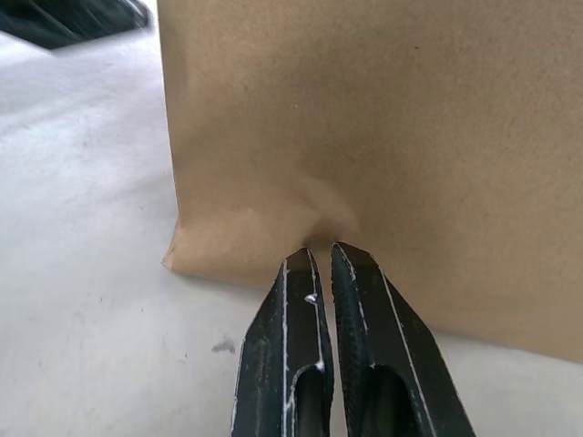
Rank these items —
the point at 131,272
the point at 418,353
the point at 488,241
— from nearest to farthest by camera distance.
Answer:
the point at 418,353
the point at 488,241
the point at 131,272

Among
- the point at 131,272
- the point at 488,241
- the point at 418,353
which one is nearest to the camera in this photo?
the point at 418,353

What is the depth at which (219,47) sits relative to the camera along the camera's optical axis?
3.08 inches

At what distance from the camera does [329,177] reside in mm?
89

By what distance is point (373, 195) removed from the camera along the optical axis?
88 millimetres

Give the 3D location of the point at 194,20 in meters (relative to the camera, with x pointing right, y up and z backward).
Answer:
(-0.020, 0.043, -0.077)

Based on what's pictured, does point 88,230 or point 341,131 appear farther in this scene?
point 88,230

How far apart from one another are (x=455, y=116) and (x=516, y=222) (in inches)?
1.20

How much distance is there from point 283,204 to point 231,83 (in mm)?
33

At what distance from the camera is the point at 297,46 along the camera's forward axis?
0.073 meters

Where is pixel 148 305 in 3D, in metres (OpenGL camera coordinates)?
(-0.048, -0.030, -0.126)

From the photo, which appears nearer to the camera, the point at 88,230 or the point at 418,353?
the point at 418,353

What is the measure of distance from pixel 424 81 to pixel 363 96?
1.2cm

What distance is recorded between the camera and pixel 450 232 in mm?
88

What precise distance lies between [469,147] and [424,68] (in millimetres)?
20

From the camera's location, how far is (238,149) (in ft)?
0.299

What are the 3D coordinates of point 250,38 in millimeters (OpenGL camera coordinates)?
(-8, 38, -75)

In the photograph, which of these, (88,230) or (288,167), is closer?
(288,167)

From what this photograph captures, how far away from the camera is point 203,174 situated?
0.099 meters

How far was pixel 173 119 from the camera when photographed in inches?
3.60

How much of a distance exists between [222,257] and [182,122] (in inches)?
1.64

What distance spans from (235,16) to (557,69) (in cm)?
6.4

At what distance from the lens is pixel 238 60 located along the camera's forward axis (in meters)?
0.079
